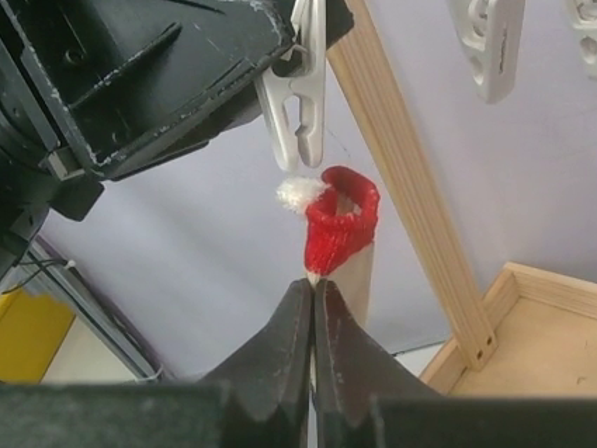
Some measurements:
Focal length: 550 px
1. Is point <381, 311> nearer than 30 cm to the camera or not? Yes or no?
No
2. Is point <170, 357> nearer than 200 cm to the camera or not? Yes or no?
Yes
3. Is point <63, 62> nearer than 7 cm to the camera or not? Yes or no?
No
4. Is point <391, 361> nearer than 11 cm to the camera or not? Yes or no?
Yes
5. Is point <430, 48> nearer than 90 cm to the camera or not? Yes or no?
Yes
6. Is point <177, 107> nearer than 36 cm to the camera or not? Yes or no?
Yes
